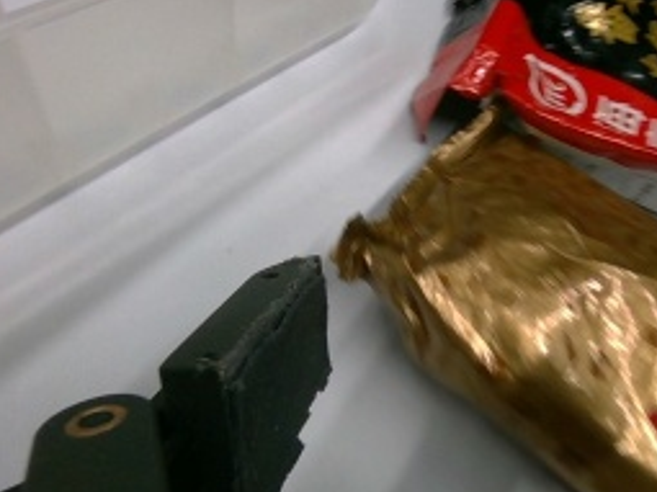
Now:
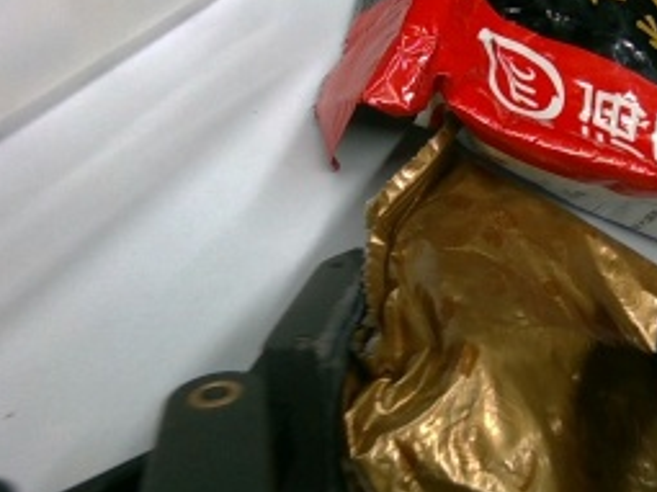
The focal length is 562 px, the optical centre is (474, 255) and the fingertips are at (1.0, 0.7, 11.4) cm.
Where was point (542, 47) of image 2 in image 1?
[571, 70]
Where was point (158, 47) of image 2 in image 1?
[312, 59]
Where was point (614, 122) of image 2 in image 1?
[621, 122]
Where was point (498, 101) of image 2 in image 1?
[537, 99]
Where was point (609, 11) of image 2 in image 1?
[623, 49]
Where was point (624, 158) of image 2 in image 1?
[626, 142]
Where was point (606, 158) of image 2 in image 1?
[612, 139]
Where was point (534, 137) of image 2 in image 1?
[560, 120]
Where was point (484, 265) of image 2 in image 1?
[508, 195]
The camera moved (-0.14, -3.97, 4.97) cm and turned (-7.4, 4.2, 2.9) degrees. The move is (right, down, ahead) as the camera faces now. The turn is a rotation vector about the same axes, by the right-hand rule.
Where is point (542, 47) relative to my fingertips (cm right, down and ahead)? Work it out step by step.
In image 1: (571, 70)
Lens distortion: small
Without the rotation = (571, 70) rotated by (7.4, -4.2, -2.9) degrees = (521, -16)
Shift in y = -16 - 47 = -63 px
Pixels from centre = -16 - 255 = -271 px
Depth = (focal length × move down - pixels from centre × move ahead) / shift = (562 × (-3.97) - (-271) × 4.97) / (-63) = (-2231.14 - (-1346.87)) / (-63) = -884.27 / (-63) = 14.0 cm
Right of the camera = (x - centre x) × depth / focal length = (542 - 474) × 14.0 / 562 = 1.7 cm
Down from the camera = (y - centre y) × depth / focal length = (47 - 255) × 14.0 / 562 = -5.2 cm
From the fingertips = (right, down, depth) - fingertips = (1.7, -5.2, 14.0) - (1.0, 0.7, 11.4) = (0.7, -5.9, 2.6) cm
Between the fingers? no
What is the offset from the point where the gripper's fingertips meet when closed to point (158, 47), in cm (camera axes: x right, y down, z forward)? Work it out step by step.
In image 1: (312, 59)
Lens distortion: small
Without the rotation = (312, 59) rotated by (7.4, -4.2, -2.9) degrees = (243, -23)
Shift in x = 243 - 158 = 85 px
Pixels from centre = 243 - 474 = -231 px
Depth = (focal length × move right - pixels from centre × move ahead) / shift = (562 × (-0.14) - (-231) × 4.97) / 85 = (-78.68 - (-1148.07)) / 85 = 1069.39 / 85 = 12.6 cm
Right of the camera = (x - centre x) × depth / focal length = (158 - 474) × 12.6 / 562 = -7.1 cm
Down from the camera = (y - centre y) × depth / focal length = (47 - 255) × 12.6 / 562 = -4.7 cm
From the fingertips = (right, down, depth) - fingertips = (-7.1, -4.7, 12.6) - (1.0, 0.7, 11.4) = (-8.1, -5.4, 1.2) cm
Between the fingers? no
